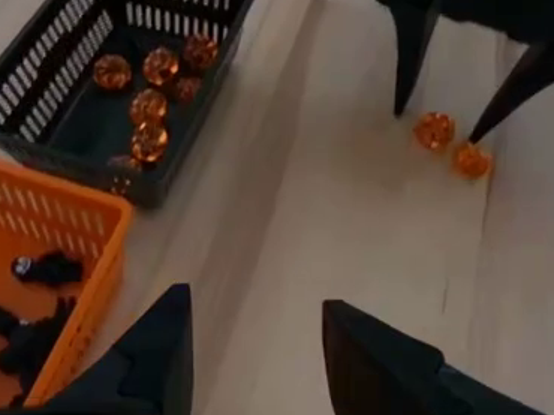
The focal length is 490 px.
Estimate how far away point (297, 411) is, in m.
0.23
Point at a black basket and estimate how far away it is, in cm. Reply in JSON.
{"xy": [123, 11], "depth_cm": 32.8}
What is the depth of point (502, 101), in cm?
26.3
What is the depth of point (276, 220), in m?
0.27
